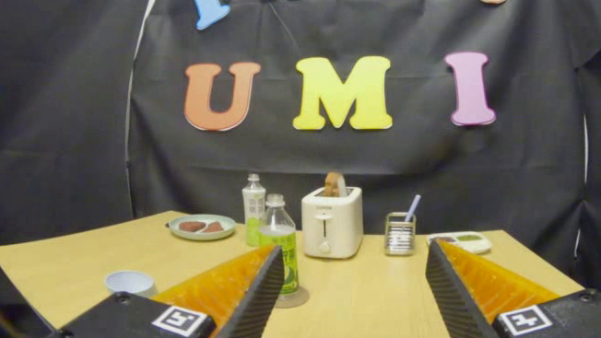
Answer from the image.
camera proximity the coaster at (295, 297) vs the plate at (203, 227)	the coaster
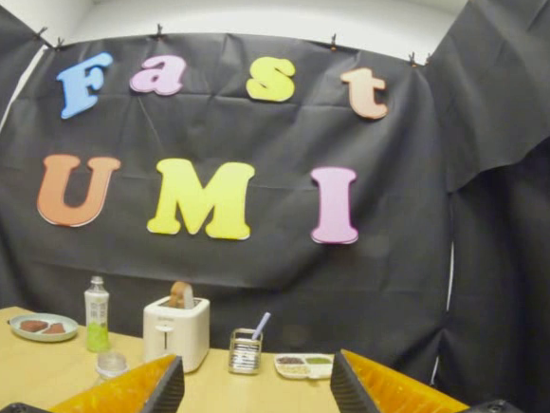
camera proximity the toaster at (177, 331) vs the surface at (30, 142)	the toaster at (177, 331)
